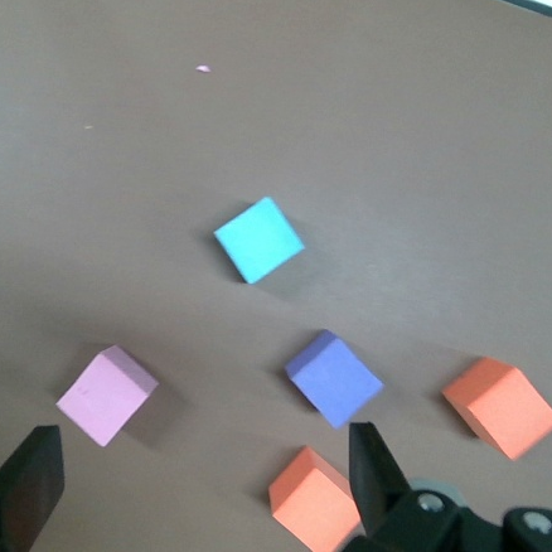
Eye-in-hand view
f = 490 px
What's the along-axis gap between the gripper tips and the red block near (x=494, y=397) in cm? Roughly is fine. Digits only.
=> 26
how much left or right till im lined up with the red block near (x=494, y=397)
(in cm) Roughly is fine. Digits only. Positive means right.
=> +25
How far ahead of the fingertips, along the approach axis, is the purple block near (x=114, y=385) in cm? Roughly is fine. Digits only.
=> 27
Left or right of the claw is the purple block near (x=114, y=385)?
=> left
